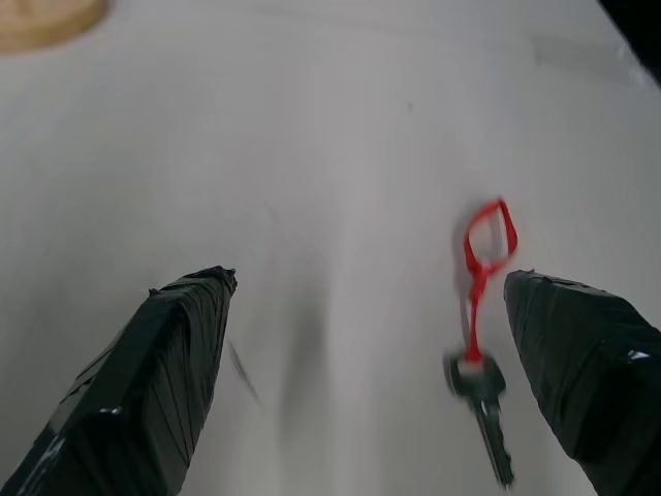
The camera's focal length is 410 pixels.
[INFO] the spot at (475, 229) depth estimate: 214 millimeters
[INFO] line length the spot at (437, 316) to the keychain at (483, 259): 44 millimeters
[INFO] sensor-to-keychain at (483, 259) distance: 204 millimeters
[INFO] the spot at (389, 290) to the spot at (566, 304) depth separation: 110 millimeters
